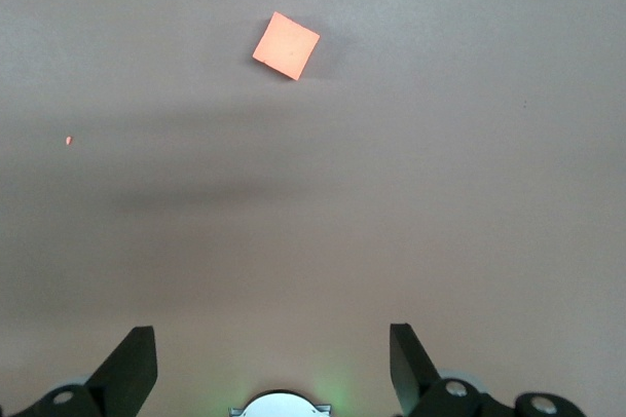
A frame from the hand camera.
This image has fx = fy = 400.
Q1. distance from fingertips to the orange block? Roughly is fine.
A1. The gap from the gripper tips to the orange block is around 39 centimetres.

